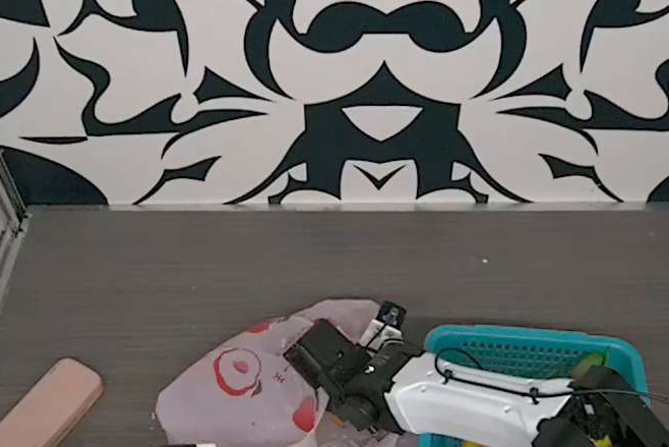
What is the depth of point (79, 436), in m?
0.986
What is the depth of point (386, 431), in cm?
74.7
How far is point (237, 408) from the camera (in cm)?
90.6
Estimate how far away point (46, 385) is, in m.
1.004
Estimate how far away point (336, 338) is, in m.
0.795
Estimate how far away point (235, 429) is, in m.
0.881
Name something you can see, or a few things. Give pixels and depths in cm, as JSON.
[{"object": "pink case", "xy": [67, 391], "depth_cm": 99.1}]
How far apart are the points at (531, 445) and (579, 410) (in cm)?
6.7
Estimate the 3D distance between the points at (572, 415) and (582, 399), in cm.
1.5
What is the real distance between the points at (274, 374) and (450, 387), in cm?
30.2
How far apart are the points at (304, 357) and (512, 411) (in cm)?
26.3
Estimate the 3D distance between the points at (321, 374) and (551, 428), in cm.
28.0
